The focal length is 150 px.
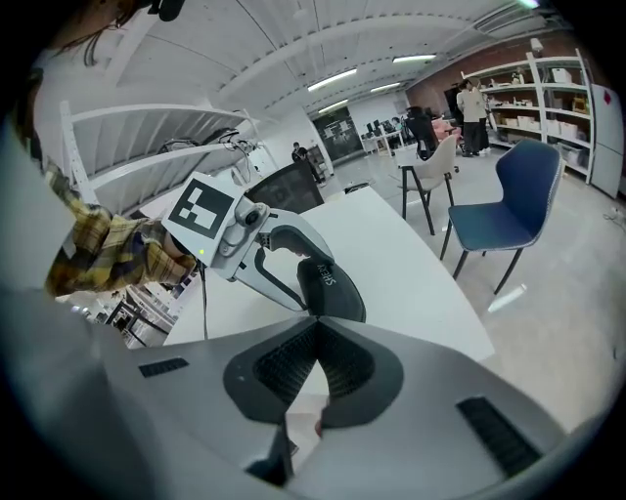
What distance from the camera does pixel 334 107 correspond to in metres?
4.407

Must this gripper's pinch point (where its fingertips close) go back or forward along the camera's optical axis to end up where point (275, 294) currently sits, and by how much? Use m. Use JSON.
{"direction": "forward", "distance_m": 0.059}

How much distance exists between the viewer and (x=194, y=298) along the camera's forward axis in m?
0.510

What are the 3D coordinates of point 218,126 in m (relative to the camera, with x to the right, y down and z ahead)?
(-1.163, -1.392, 1.258)

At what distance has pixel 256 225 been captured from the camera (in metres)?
0.177

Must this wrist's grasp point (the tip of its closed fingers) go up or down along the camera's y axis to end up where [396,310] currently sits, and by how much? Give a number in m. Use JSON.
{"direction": "down", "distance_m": 0.035}

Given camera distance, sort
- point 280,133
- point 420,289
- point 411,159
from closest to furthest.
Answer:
point 420,289, point 411,159, point 280,133

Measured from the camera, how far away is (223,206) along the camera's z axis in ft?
0.458

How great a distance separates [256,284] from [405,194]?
4.634 ft

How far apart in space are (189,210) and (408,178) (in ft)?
4.754

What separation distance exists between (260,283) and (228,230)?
0.235 feet

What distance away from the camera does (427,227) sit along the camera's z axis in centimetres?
125.6

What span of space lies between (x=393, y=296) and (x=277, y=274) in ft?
0.922

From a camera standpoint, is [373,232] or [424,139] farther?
[424,139]

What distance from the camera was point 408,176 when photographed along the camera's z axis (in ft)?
3.601

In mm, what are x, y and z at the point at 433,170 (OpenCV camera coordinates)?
(850, -543, 846)

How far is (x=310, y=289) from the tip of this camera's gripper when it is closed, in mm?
84

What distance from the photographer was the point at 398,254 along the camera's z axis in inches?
9.60

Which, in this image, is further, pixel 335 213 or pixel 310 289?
pixel 335 213

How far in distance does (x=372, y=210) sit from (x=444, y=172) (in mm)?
1019

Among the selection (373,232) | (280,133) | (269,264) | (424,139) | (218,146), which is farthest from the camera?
(280,133)

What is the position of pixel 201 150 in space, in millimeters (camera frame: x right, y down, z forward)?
(-838, -681, 799)

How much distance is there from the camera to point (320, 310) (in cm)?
16.5

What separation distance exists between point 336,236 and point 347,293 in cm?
22.4

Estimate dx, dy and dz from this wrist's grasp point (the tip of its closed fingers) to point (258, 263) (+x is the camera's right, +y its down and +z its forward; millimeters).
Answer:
(-64, -30, 65)

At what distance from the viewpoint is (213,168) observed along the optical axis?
1421mm

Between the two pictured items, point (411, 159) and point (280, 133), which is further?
point (280, 133)
